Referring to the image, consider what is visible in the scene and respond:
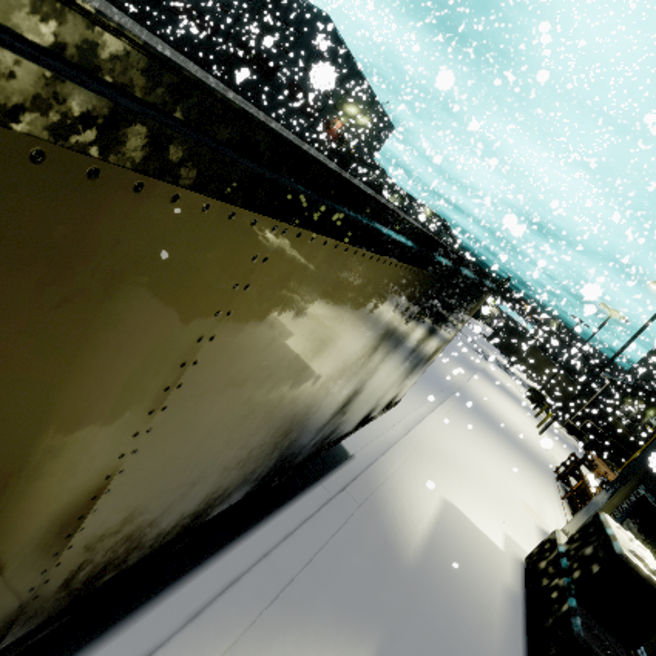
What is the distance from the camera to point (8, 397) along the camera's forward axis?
3.88 feet

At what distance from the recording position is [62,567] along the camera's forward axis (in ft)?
7.28

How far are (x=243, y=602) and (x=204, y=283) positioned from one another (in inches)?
161

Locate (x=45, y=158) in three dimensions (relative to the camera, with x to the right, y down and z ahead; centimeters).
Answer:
(-50, -30, 84)

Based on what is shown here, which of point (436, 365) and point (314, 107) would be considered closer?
point (436, 365)

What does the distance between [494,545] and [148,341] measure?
10.3 meters

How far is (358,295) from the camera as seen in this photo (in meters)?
2.83

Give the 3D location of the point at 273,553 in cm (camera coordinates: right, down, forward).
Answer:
(-60, 245, 544)

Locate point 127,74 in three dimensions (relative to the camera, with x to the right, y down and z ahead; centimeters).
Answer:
(-38, -47, 89)

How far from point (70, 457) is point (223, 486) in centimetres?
201

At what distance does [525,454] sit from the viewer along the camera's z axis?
20.6m

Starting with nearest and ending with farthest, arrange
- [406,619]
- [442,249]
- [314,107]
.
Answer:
[442,249], [406,619], [314,107]

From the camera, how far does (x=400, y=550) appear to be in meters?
7.44

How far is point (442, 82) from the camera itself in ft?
14.9

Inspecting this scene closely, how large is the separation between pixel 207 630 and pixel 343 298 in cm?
321

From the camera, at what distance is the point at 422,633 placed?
20.1ft

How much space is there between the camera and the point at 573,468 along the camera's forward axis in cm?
2084

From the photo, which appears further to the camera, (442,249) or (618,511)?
(618,511)

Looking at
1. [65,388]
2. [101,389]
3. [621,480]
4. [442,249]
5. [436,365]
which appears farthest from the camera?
[436,365]

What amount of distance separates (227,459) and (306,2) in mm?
47901

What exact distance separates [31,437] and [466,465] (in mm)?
13450

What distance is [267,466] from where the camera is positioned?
4.21 meters

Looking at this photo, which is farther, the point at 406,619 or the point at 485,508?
the point at 485,508
